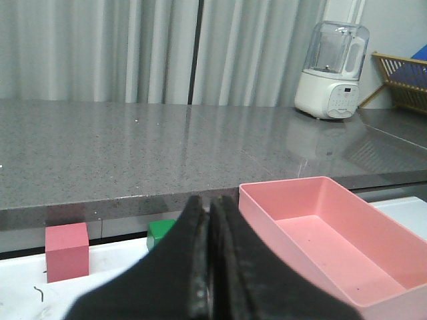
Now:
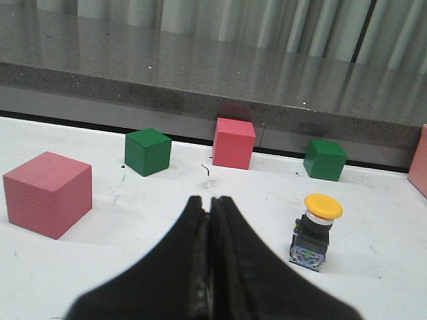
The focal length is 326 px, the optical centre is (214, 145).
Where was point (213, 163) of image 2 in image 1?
[48, 280]
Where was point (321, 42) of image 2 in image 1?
[158, 89]
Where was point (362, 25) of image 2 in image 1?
[191, 71]
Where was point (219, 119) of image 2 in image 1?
[47, 229]
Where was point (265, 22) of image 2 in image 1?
[99, 77]
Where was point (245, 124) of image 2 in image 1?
[77, 228]
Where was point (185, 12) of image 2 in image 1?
[4, 74]
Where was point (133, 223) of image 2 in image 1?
out of view
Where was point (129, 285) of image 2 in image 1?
on the gripper
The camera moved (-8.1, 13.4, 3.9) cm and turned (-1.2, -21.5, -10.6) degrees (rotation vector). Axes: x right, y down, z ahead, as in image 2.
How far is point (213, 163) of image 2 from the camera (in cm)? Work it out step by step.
In image 1: (48, 280)
Lens distortion: small
Corrected for the turn = (48, 280) rotated by (1.2, 21.5, 10.6) degrees = (165, 239)
Disparity in y = 239 − 163 = 76 px
Pixels from centre = 239 − 145 = 94 px
Depth = (focal length × move down − pixels from centre × move ahead) ÷ disparity = (326 × 13.4 − 94 × 3.9) ÷ 76 = (4368.4 − 366.6) ÷ 76 = 4001.8 ÷ 76 = 52.7 cm
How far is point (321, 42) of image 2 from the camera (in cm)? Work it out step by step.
In image 1: (158, 89)
Lens distortion: small
Corrected for the turn = (158, 89) rotated by (1.2, 21.5, 10.6) degrees = (293, 83)
Disparity in y = 83 − 42 = 41 px
Pixels from centre = 83 − 145 = -62 px
Depth = (focal length × move down − pixels from centre × move ahead) ÷ disparity = (326 × 13.4 − (-62) × 3.9) ÷ 41 = (4368.4 − (-241.8)) ÷ 41 = 4610.2 ÷ 41 = 112.4 cm
